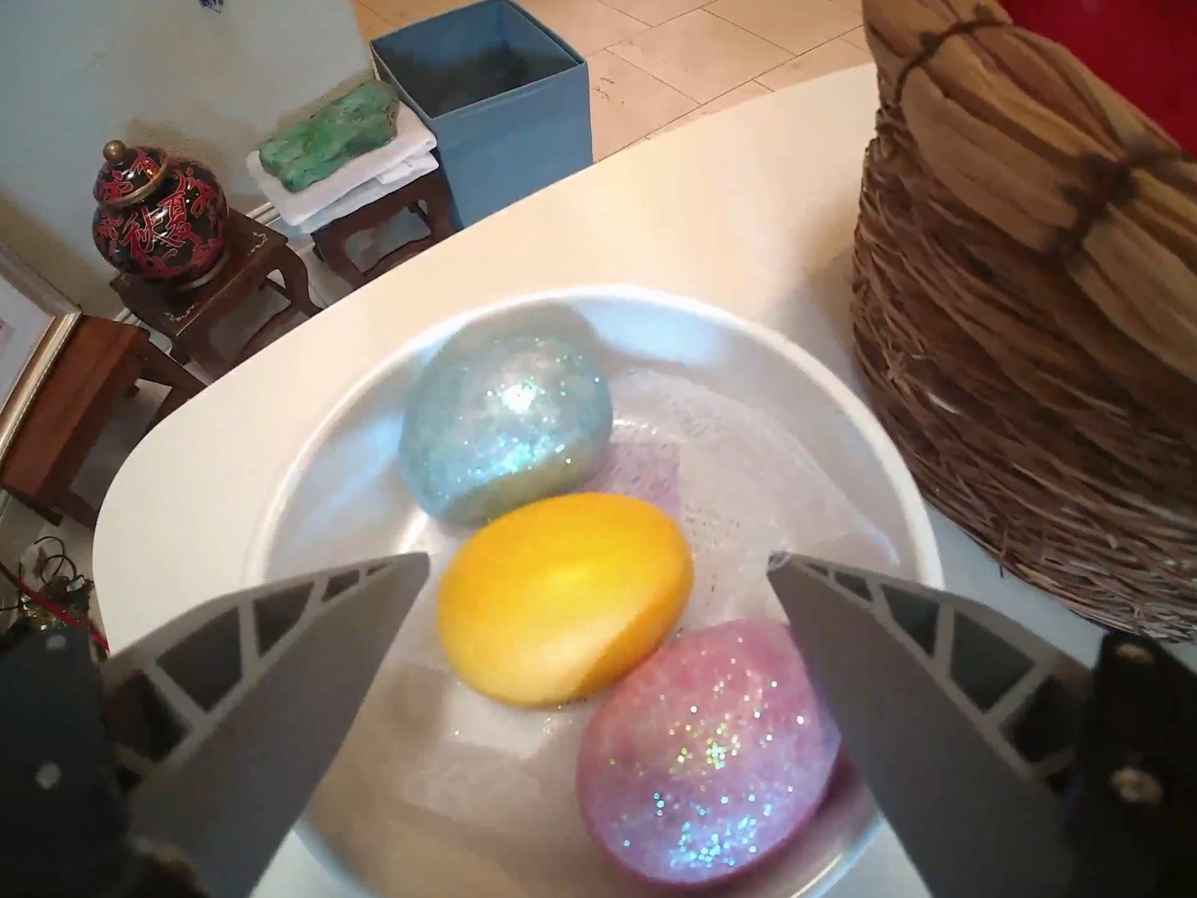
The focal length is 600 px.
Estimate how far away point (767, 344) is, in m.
0.14
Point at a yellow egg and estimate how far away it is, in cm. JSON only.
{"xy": [565, 596], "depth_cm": 10.9}
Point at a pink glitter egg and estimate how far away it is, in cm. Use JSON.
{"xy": [706, 742], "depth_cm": 9.5}
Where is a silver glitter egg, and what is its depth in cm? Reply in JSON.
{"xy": [502, 418], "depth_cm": 12.8}
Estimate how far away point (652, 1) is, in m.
1.88
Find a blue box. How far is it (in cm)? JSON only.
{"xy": [492, 100], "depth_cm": 103.9}
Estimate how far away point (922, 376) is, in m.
0.14
